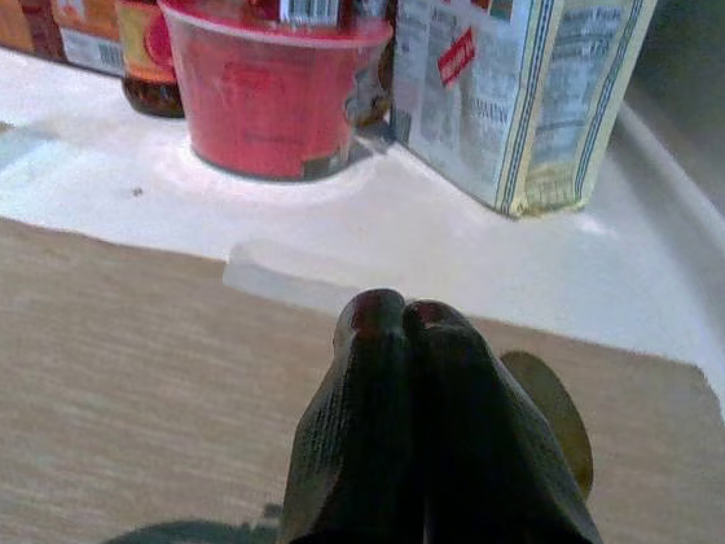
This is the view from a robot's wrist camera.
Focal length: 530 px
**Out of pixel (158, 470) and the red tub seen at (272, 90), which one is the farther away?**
The red tub seen at (272, 90) is further away.

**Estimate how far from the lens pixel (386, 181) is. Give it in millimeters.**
Roughly 325 millimeters from the viewpoint.

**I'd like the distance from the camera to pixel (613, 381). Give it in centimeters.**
Close to 19.8 centimeters.

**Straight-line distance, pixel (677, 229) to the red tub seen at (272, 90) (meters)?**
approx 0.233 meters

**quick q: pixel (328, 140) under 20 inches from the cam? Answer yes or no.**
Yes.

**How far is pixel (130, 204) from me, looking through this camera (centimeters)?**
It's roughly 26.2 centimeters from the lens.

